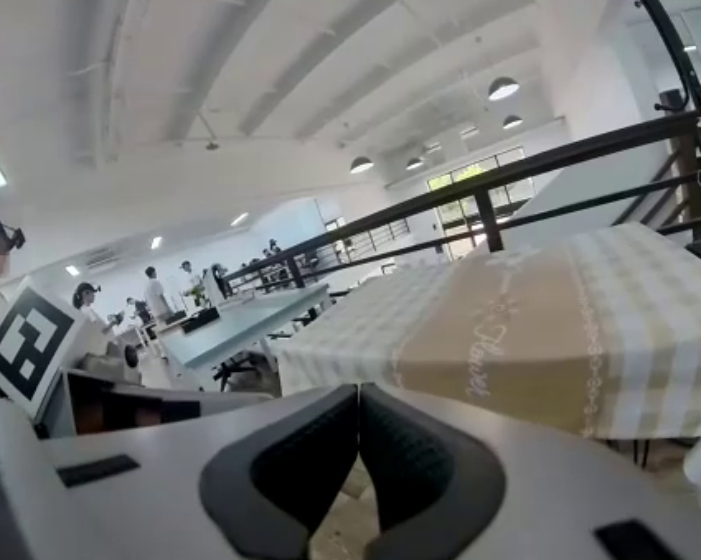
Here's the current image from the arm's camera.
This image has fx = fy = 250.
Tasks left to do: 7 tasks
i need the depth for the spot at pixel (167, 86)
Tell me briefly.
The spot at pixel (167, 86) sits 2.25 m from the camera.
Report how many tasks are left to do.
7 tasks
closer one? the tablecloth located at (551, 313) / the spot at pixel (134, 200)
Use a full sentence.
When the tablecloth located at (551, 313) and the spot at pixel (134, 200) are compared by distance to the camera, the closer is the tablecloth located at (551, 313).
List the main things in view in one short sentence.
There are black gripper fingers, a table with a checked cloth, a pale table, a dark railing, hanging lamps, a black-and-white marker and several people.
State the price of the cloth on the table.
Can't tell from the photo.
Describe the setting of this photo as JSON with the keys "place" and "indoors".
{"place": "large white room with tables and a dark railing", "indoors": true}
